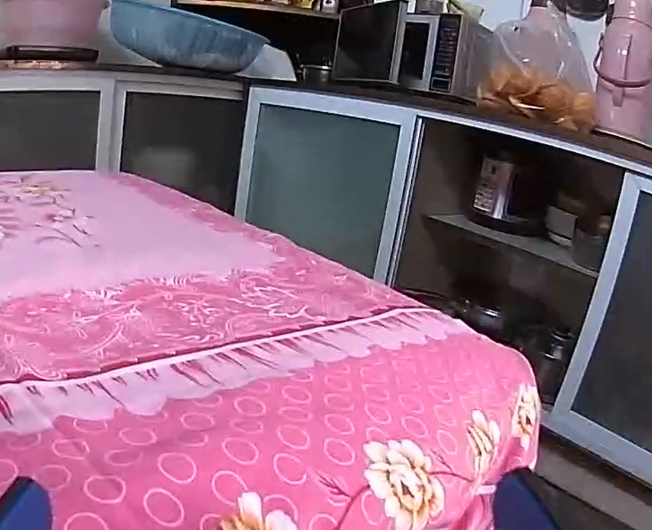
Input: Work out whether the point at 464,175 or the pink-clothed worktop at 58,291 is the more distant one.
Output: The point at 464,175 is further away.
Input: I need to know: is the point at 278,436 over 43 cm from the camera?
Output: No.
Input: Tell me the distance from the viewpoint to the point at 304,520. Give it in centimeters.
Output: About 19.6 cm from the camera.
